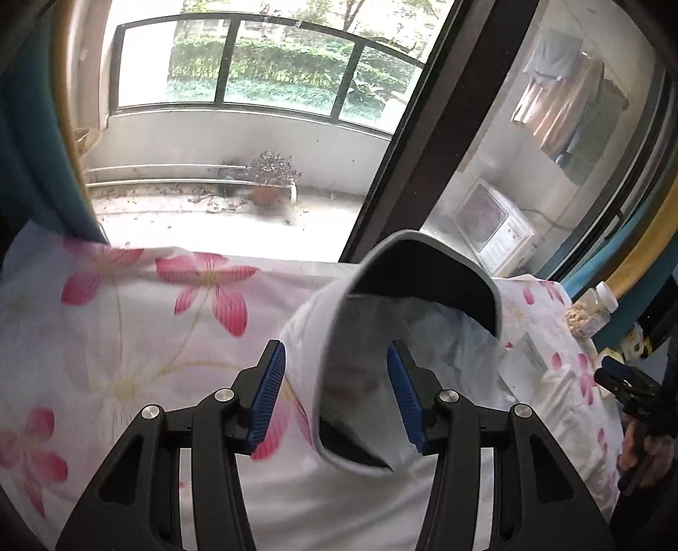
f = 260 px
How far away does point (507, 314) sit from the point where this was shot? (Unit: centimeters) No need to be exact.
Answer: 31 cm
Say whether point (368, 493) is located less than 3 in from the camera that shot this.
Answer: Nope
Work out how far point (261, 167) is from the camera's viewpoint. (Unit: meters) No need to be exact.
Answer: 1.31 m
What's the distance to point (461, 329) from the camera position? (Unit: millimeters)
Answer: 235 mm
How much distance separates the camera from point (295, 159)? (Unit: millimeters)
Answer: 1512 mm
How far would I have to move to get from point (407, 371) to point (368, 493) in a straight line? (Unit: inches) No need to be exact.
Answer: 5 in
